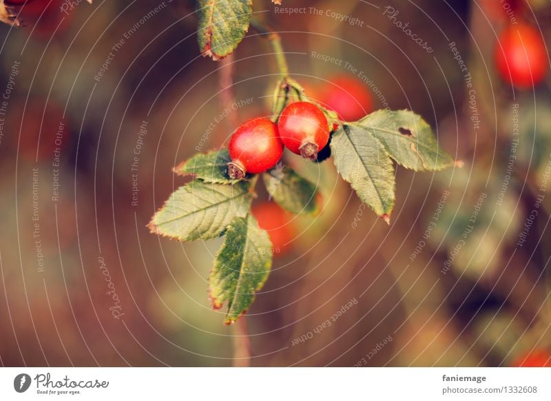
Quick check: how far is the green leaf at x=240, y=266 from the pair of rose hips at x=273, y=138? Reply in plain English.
About 35 millimeters, straight-line.

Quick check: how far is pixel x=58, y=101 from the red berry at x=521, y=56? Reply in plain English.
About 138 millimeters, straight-line.

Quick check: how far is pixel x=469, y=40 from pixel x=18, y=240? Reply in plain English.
About 146 millimeters, straight-line.

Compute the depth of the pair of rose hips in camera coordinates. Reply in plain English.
Around 143 millimeters.

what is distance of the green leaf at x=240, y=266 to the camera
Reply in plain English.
It's roughly 158 millimeters from the lens.

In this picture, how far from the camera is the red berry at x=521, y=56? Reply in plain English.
It's about 190 millimeters away.

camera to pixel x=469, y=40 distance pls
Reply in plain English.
Close to 189 millimeters.

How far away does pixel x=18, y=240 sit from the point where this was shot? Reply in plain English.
Looks like 187 millimeters.

